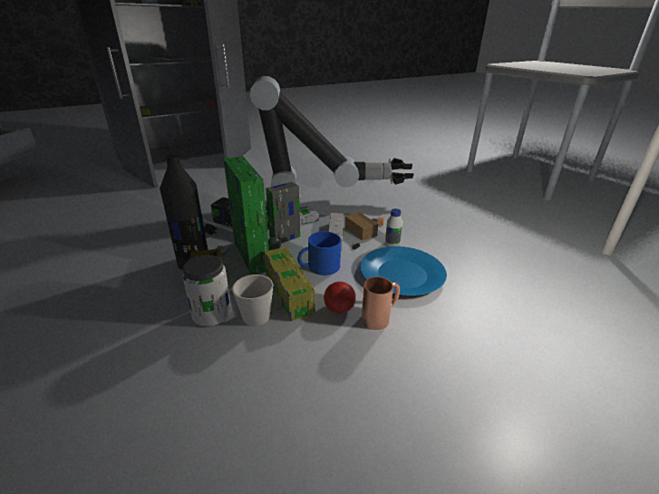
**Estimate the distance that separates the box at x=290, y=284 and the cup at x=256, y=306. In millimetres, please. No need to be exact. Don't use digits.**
Ninety-eight millimetres

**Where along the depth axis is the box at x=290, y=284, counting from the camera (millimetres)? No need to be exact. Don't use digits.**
Eight hundred eighty-three millimetres

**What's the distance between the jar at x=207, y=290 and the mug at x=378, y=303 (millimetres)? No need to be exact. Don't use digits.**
Three hundred sixty-eight millimetres

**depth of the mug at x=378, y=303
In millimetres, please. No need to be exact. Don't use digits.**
Eight hundred eighteen millimetres

